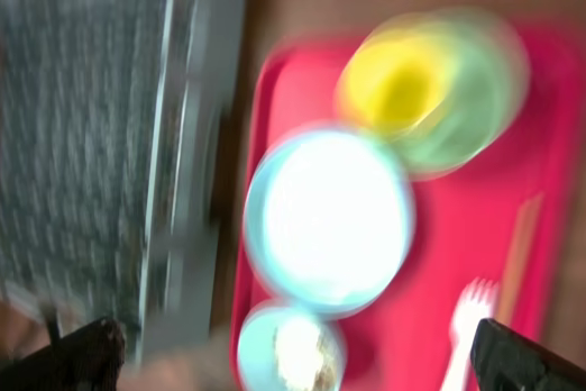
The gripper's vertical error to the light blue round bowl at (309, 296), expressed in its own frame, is 7 in down.
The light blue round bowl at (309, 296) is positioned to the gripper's right.
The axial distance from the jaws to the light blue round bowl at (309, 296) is 10 in.
